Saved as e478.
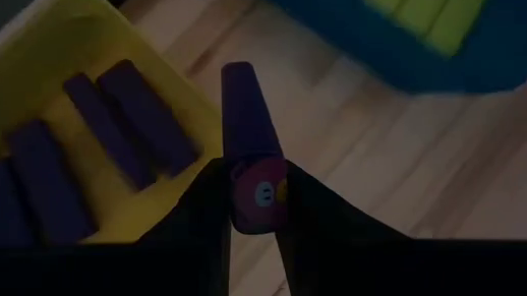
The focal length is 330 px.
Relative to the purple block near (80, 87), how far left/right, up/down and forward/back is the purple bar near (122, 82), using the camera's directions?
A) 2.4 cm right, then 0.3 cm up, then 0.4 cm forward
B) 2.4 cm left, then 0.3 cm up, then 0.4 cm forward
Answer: A
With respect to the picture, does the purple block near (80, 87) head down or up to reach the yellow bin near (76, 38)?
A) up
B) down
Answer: A
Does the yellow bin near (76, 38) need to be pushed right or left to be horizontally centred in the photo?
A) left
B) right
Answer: B
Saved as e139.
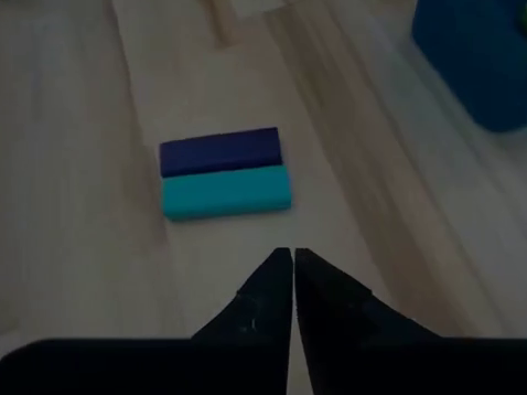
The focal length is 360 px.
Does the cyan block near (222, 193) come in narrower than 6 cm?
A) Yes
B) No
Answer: A
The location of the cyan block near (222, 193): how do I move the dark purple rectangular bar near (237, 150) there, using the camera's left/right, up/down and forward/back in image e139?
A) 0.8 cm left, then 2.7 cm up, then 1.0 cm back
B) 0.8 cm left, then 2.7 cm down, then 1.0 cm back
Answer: B
